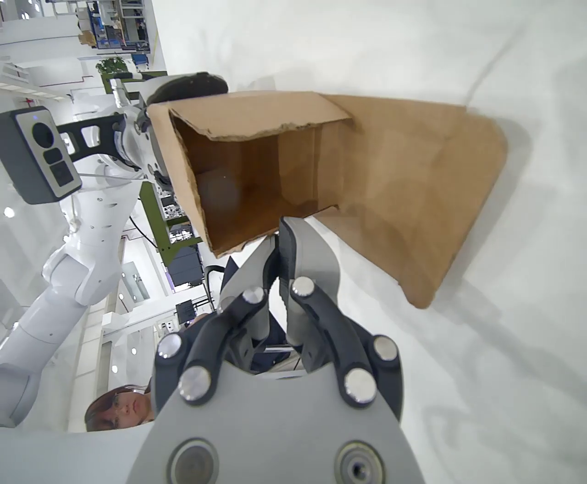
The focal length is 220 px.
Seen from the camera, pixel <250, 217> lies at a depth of 0.149 m.
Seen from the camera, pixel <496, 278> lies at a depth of 0.072 m.
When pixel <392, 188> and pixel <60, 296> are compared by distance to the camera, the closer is pixel <392, 188>.
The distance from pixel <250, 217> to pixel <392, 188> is 0.090 m.
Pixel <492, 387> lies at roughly 0.081 m from the camera.
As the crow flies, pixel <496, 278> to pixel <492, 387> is 0.052 m.
